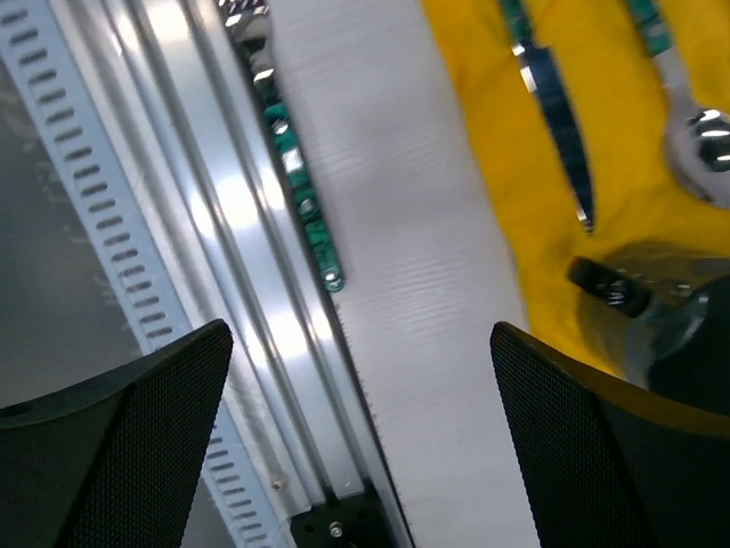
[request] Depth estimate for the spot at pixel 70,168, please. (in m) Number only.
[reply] 0.267
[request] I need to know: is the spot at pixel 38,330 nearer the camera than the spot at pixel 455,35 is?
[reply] No.
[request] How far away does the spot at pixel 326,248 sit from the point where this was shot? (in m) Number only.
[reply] 0.273
